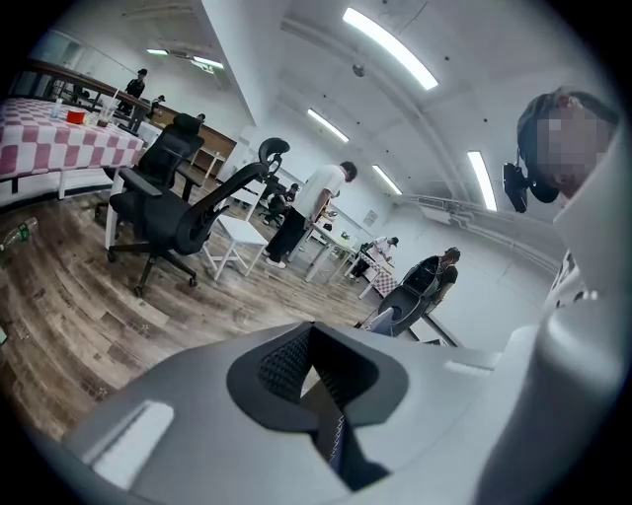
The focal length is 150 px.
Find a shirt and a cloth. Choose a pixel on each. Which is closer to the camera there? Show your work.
Shirt: at (328, 178), depth ≈ 164.4 cm
Cloth: at (290, 232), depth ≈ 192.8 cm
Comparison: 164.4 < 192.8
Answer: shirt
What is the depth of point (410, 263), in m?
3.875
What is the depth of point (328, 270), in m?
3.348
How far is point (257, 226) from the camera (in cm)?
296.1
